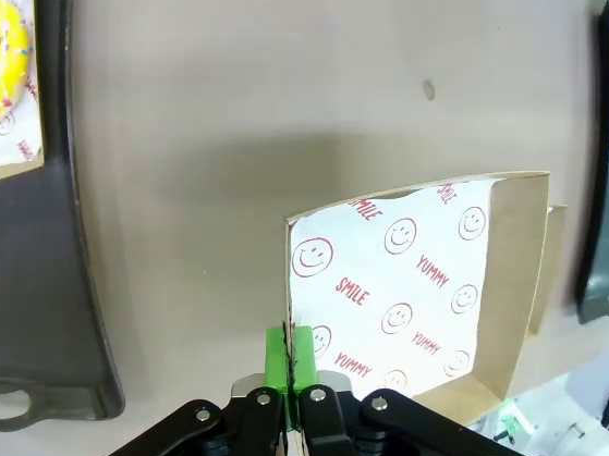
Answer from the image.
As seen in the photo, which lies farther from the camera: the empty lined box @ 407,280 or pixel 165,60?
[A] the empty lined box @ 407,280
[B] pixel 165,60
B
What's the depth of pixel 498,209 in this frame?
[A] 0.54 m
[B] 0.11 m
[C] 0.32 m
[D] 0.19 m
D
Report the depth value at the brown tray @ 38,321.
[A] 0.26 m
[B] 0.06 m
[C] 0.53 m
[D] 0.12 m
A
How much distance separates the camera from pixel 148,205?
[A] 0.38 m
[B] 0.26 m
B
closer one? pixel 144,292 / pixel 181,20
[A] pixel 144,292
[B] pixel 181,20
B
Pixel 110,151 is how far from the camera?
[A] 0.14 m
[B] 0.08 m
[C] 0.24 m
C
How far is pixel 494,118 from where the picture was taken?
[A] 0.16 m
[B] 0.59 m
[C] 1.14 m
[D] 0.30 m
D
dist the brown tray @ 38,321 to the empty lined box @ 407,280?
[A] 0.19 m
[B] 0.28 m
B
